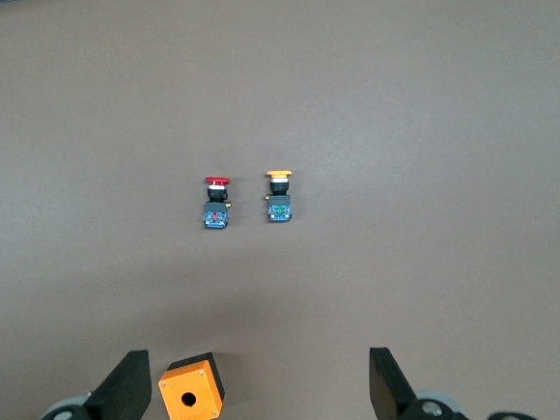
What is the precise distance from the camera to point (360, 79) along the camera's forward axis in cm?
58.6

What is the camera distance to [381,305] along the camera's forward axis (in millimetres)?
598

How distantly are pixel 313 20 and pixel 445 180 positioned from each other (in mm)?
324

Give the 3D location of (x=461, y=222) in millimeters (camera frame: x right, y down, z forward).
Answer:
(290, 20, 592)

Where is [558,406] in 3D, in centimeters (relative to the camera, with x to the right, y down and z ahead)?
(46.1, 32.5, 60.0)

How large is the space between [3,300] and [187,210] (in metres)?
0.336

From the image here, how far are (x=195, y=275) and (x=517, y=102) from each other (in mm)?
579

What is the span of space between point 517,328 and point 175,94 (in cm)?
66.8

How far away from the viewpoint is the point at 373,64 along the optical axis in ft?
1.919

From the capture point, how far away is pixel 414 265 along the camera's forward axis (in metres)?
0.595

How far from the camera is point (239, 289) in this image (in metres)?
0.600

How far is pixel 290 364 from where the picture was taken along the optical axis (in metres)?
0.603

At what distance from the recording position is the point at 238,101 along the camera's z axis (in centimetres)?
59.0

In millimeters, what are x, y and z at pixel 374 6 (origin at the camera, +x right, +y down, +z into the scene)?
(146, -316, 581)

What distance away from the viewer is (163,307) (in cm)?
60.1

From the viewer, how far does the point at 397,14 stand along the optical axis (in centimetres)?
58.1

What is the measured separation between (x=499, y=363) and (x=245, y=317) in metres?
0.425

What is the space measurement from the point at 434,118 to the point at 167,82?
1.390 ft
